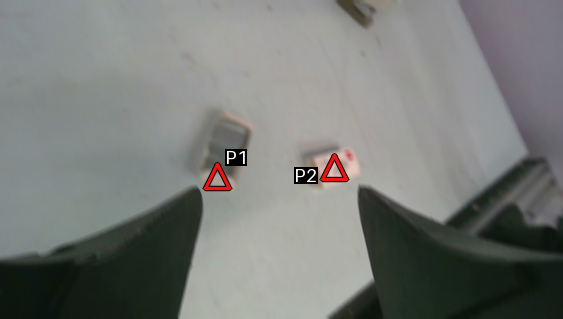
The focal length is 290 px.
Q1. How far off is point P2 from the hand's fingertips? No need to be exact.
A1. 15 centimetres

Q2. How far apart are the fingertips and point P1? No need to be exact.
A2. 9 centimetres

